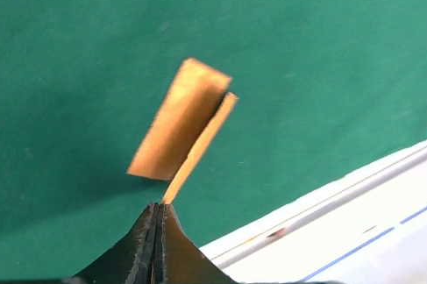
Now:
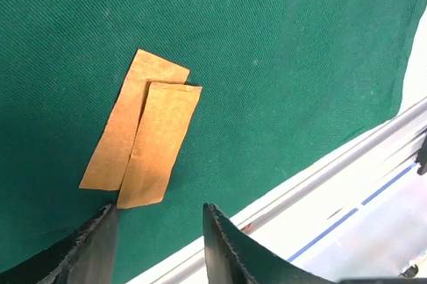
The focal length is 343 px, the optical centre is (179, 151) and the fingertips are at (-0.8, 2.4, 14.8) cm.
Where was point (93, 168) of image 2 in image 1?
[139, 157]
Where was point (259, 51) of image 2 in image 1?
[295, 65]
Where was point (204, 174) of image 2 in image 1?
[235, 175]
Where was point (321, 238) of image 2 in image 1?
[354, 252]
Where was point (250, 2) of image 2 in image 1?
[288, 22]
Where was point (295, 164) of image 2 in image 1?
[325, 174]
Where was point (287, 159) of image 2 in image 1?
[317, 168]
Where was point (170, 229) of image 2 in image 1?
[200, 222]
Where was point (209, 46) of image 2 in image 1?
[249, 58]
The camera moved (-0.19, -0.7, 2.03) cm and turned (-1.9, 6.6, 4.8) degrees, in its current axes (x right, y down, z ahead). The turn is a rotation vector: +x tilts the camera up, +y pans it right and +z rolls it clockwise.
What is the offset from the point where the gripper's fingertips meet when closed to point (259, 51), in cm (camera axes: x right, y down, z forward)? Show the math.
Same point in image 1: (295, 65)
Lens distortion: small
Without the rotation = (295, 65) rotated by (1.9, -6.6, -4.8) degrees = (246, 48)
Parallax in x = 246 - 259 = -13 px
Pixels from centre = 246 - 179 = 67 px
Depth = (focal length * move right - pixels from centre * move ahead) / parallax = (343 * (-0.19) - 67 * 2.03) / (-13) = (-65.17 - 136.01) / (-13) = -201.18 / (-13) = 15.5 cm
Right of the camera = (x - centre x) * depth / focal length = (259 - 179) * 15.5 / 343 = 3.6 cm
Down from the camera = (y - centre y) * depth / focal length = (51 - 151) * 15.5 / 343 = -4.5 cm
From the fingertips = (right, down, depth) - fingertips = (3.6, -4.5, 15.5) - (-0.8, 2.4, 14.8) = (4.4, -6.9, 0.7) cm
Between the fingers? no
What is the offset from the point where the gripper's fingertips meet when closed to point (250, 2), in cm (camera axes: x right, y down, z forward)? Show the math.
Same point in image 1: (288, 22)
Lens distortion: small
Without the rotation = (288, 22) rotated by (1.9, -6.6, -4.8) degrees = (236, 6)
Parallax in x = 236 - 250 = -14 px
Pixels from centre = 236 - 179 = 57 px
Depth = (focal length * move right - pixels from centre * move ahead) / parallax = (343 * (-0.19) - 57 * 2.03) / (-14) = (-65.17 - 115.71) / (-14) = -180.88 / (-14) = 12.9 cm
Right of the camera = (x - centre x) * depth / focal length = (250 - 179) * 12.9 / 343 = 2.7 cm
Down from the camera = (y - centre y) * depth / focal length = (2 - 151) * 12.9 / 343 = -5.6 cm
From the fingertips = (right, down, depth) - fingertips = (2.7, -5.6, 12.9) - (-0.8, 2.4, 14.8) = (3.5, -8.0, -1.9) cm
Between the fingers? no
